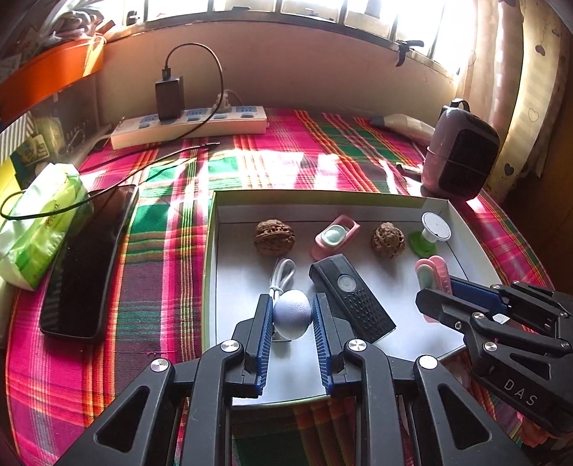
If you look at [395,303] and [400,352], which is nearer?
[400,352]

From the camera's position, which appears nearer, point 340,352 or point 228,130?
point 340,352

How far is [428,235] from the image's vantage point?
184 millimetres

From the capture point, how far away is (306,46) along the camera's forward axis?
14.58 inches

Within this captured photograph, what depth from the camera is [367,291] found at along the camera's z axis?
0.139 m

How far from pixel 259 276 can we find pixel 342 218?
0.261 feet

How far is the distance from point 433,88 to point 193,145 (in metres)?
0.630

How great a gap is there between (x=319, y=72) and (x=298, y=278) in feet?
1.515

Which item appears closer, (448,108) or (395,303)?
(395,303)

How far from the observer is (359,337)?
0.397ft

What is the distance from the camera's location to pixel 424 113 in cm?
51.5

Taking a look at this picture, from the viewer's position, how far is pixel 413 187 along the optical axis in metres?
0.286

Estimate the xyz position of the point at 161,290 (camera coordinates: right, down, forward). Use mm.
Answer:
(-90, 41, 146)

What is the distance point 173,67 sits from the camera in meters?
0.341

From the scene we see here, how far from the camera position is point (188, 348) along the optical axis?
12.1 centimetres

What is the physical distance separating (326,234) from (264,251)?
46 mm

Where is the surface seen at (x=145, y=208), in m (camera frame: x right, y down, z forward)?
(-0.138, -0.025, 0.197)
